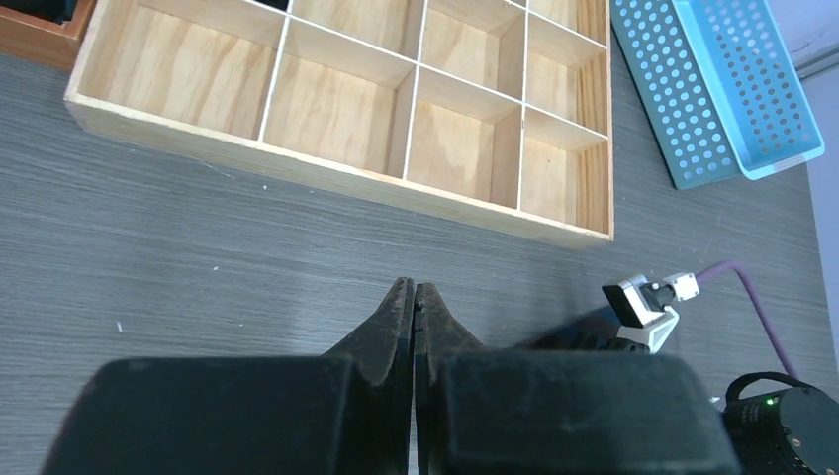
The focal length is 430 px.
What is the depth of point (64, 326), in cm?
26.9
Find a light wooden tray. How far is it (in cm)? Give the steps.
Location: (406, 116)
Endpoints: (81, 124), (610, 124)
Size in the image = 610 − 81 = 529 px
Real size ≈ 45.8 cm
Depth = focal length × real size / size in the image = 430 × 45.8 / 529 = 37.2 cm
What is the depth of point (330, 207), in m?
0.355
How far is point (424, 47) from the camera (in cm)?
42.3
